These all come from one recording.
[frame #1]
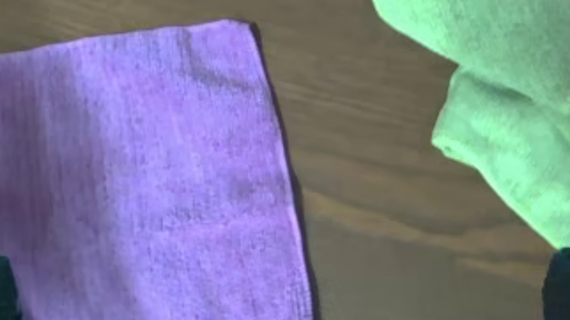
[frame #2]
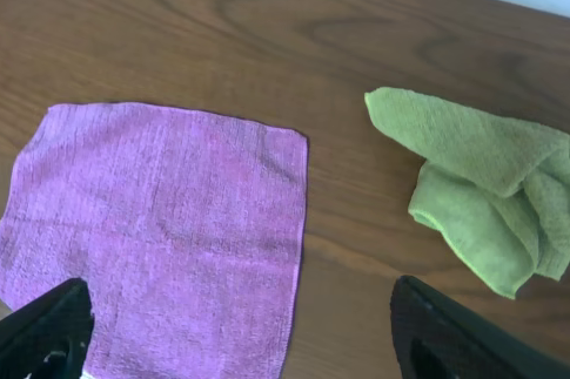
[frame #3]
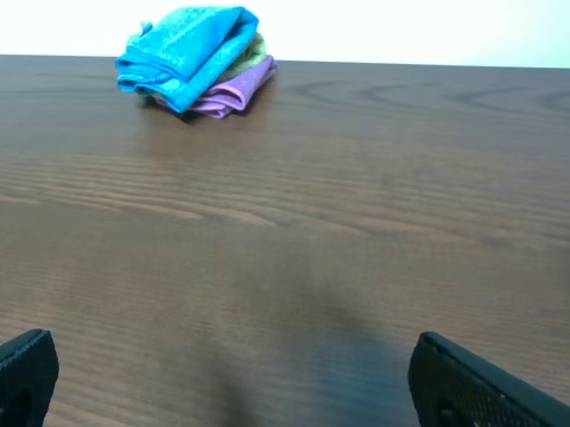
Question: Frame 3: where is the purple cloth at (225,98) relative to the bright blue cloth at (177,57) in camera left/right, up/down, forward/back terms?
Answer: 4.8 cm right; 2.9 cm down; 4.7 cm forward.

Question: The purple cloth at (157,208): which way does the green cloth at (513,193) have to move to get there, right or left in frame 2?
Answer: Left.

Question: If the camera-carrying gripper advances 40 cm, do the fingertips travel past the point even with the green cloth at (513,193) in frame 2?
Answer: Yes.

